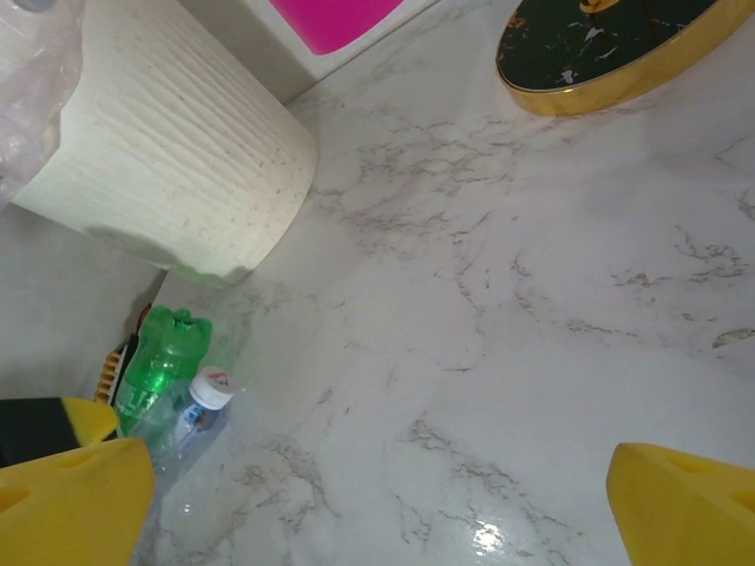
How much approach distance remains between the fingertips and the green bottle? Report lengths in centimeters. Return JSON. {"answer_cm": 28.3}
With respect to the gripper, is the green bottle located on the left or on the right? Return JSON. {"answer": "left"}
